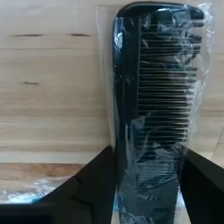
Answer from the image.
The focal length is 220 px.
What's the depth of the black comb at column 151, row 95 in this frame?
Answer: 76 mm
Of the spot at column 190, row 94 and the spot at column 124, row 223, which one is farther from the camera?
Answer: the spot at column 124, row 223
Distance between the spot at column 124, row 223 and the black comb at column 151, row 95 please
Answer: 63 mm
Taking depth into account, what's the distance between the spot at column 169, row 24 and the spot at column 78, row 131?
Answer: 58 mm
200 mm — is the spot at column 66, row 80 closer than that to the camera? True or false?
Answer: true
